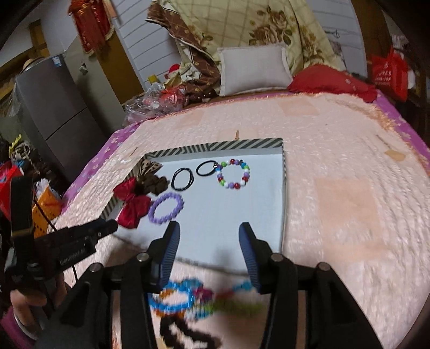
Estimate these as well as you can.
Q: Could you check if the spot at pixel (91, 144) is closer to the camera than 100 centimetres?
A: no
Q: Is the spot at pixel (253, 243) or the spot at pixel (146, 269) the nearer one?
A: the spot at pixel (146, 269)
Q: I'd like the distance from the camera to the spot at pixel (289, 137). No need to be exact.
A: 32 centimetres
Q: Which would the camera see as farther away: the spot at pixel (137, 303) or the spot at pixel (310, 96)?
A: the spot at pixel (310, 96)
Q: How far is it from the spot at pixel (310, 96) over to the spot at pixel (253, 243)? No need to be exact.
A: 56 centimetres
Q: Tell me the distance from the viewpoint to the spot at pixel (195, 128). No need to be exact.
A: 51 centimetres
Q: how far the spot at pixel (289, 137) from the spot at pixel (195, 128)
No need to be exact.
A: 30 centimetres
